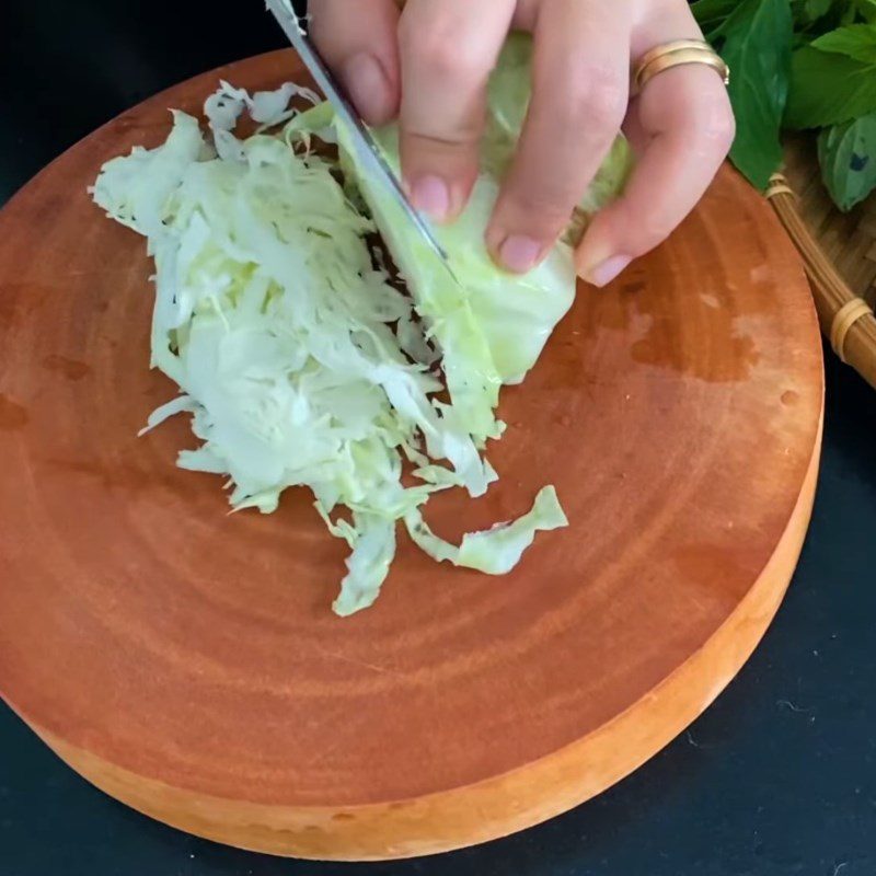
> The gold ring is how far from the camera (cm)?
35.2
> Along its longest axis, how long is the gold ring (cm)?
1.8
